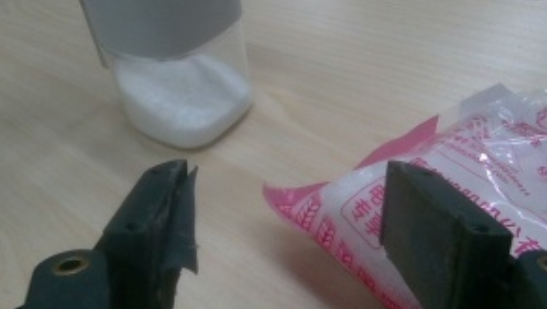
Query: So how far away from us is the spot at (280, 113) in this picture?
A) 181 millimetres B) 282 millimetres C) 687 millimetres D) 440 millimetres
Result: B) 282 millimetres
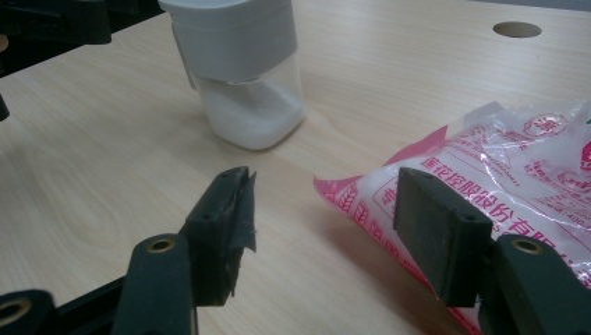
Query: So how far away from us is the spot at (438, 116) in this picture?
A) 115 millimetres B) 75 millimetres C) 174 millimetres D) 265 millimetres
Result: D) 265 millimetres
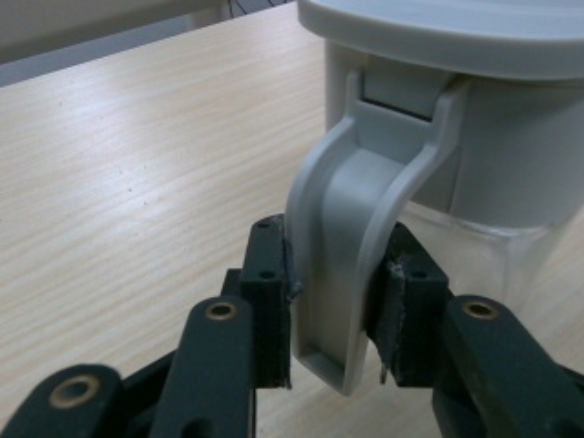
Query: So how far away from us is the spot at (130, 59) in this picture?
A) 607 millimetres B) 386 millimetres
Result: B) 386 millimetres
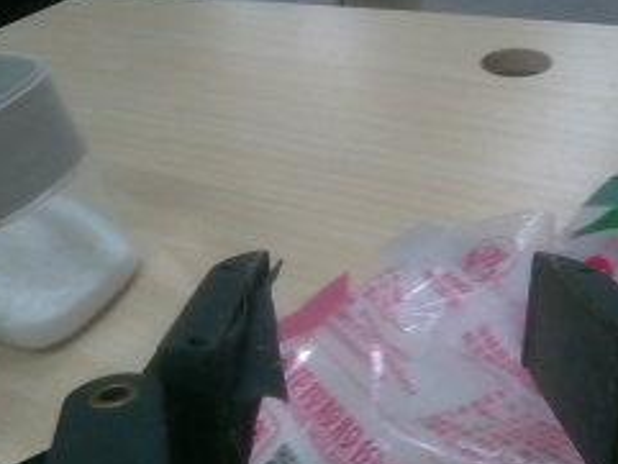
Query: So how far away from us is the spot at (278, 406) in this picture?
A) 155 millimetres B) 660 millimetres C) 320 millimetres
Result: A) 155 millimetres
